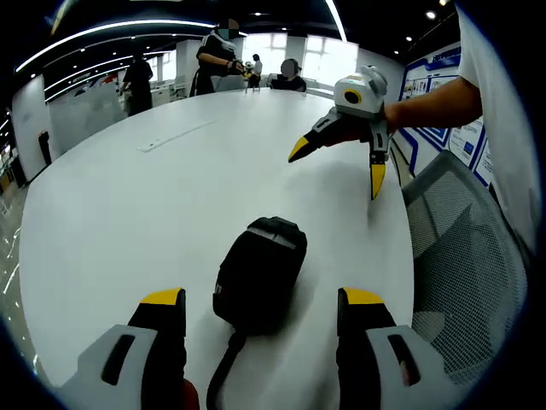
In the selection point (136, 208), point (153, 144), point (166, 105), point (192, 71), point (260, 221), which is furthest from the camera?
point (192, 71)

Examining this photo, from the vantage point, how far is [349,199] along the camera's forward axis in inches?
11.87

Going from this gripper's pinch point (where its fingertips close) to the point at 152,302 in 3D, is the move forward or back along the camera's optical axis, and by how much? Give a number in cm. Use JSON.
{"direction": "back", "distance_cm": 3.8}

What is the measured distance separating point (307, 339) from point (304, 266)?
0.087 metres

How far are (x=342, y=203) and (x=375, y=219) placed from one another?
0.217ft

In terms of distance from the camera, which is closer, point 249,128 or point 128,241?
point 128,241

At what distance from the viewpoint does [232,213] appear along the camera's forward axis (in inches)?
9.83

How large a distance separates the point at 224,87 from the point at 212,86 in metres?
0.134

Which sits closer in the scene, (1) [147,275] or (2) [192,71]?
(1) [147,275]

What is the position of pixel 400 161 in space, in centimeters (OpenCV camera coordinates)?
(231.8, -82.2, 251.8)

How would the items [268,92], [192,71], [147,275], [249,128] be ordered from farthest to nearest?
[192,71] > [268,92] > [249,128] > [147,275]

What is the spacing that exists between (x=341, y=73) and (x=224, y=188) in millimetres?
5877

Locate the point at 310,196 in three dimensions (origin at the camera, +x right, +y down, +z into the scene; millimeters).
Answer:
(68, -17, 294)

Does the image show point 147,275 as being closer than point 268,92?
Yes

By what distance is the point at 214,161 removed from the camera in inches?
13.69

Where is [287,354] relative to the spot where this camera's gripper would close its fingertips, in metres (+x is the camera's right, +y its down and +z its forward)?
(0.013, 0.076, 0.008)

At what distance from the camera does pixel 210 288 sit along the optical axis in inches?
6.63

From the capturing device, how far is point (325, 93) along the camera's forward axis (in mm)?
2431

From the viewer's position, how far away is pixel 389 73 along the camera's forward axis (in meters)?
3.232

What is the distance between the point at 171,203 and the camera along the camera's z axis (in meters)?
0.249

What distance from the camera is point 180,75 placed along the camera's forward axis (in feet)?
13.788

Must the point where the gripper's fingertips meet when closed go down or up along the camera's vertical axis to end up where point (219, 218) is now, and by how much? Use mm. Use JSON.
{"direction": "up", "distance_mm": 44}

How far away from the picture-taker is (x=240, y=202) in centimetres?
26.6

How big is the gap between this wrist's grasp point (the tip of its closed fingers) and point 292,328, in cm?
6.8

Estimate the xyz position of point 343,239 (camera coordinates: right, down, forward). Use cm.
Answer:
(10.2, 4.5, 23.5)

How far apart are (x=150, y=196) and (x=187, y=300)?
190 mm

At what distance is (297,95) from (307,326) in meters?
1.695
